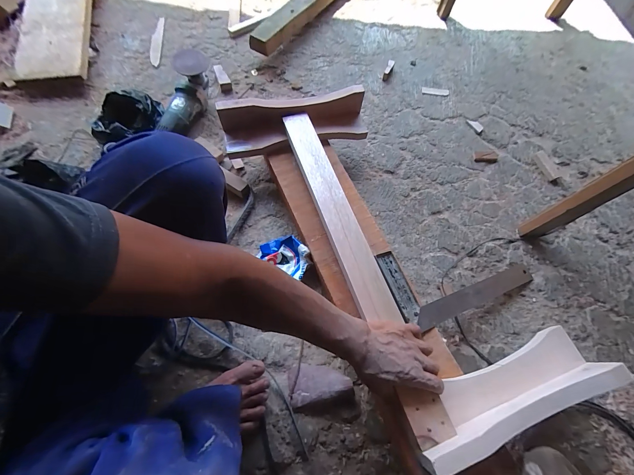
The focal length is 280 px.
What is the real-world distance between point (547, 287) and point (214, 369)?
0.717 m

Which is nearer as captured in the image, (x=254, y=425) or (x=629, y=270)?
(x=254, y=425)

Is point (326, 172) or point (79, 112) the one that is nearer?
point (326, 172)

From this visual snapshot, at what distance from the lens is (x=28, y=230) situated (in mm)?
167

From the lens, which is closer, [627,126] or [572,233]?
[572,233]

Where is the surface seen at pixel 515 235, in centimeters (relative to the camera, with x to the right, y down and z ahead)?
(47.1, -0.5, 65.4)

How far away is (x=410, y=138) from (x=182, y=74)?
24.34 inches

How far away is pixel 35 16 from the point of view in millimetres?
783

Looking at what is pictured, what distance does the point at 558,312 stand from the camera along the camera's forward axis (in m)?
0.586

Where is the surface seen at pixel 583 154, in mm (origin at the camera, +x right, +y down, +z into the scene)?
(737, -230, 764)

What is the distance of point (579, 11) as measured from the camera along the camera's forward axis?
963mm

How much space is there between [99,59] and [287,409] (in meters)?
1.078

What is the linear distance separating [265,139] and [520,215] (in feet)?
2.105

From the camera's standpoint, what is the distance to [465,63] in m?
0.896

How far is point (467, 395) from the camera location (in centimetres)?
44.5

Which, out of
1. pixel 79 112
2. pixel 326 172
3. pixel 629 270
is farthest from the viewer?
pixel 79 112

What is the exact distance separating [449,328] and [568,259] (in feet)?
1.121

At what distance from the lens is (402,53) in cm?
91.5

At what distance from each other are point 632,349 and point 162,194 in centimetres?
87.9

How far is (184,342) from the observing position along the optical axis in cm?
53.1

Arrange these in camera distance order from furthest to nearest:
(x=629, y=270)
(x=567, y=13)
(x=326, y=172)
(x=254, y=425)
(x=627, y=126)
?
(x=567, y=13) > (x=627, y=126) > (x=629, y=270) > (x=326, y=172) > (x=254, y=425)

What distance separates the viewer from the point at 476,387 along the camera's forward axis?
450 millimetres

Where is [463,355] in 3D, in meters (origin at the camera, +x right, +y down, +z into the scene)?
(0.288, 0.232, 0.543)
